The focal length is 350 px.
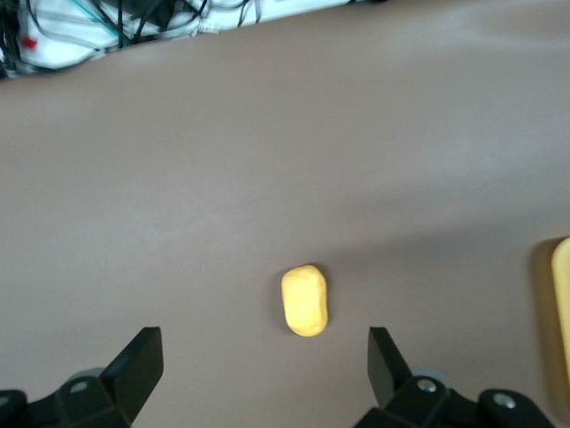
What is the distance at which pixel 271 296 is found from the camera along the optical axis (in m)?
0.478

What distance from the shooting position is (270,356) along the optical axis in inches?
18.76

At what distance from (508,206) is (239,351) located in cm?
41.4

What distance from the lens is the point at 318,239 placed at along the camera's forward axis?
47.6 centimetres

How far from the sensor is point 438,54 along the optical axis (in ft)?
1.543

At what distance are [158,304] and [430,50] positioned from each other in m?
0.508

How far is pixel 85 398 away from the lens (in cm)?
9.9

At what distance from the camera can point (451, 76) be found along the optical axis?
0.469m

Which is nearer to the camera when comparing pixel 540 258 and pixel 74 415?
pixel 74 415

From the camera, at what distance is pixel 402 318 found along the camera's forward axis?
469 mm

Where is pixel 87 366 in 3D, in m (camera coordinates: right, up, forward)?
(-0.277, -0.214, 0.487)

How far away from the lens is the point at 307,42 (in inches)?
18.85

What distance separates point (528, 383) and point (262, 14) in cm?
61.3

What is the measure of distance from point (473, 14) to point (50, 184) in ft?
2.061

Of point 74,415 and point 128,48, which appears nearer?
point 74,415

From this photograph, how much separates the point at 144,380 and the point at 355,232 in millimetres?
375

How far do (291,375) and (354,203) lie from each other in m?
0.250

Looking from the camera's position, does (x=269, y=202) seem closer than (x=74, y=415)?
No

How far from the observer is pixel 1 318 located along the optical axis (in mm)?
494

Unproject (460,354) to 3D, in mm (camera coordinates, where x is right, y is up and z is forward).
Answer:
(236, -189, 464)

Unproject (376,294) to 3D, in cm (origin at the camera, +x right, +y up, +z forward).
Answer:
(12.4, -10.9, 47.2)
